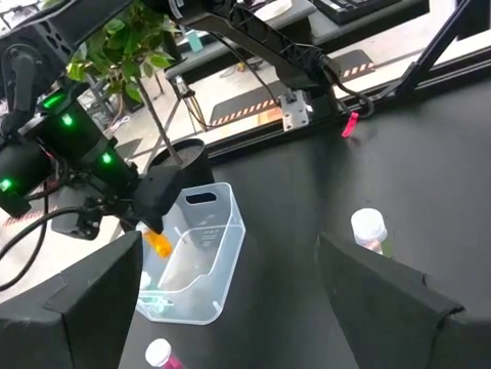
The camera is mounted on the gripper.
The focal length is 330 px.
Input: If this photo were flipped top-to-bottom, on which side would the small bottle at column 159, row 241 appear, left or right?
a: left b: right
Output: a
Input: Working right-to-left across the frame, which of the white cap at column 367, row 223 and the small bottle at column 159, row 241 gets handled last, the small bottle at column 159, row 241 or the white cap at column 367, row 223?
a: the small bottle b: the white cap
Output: a
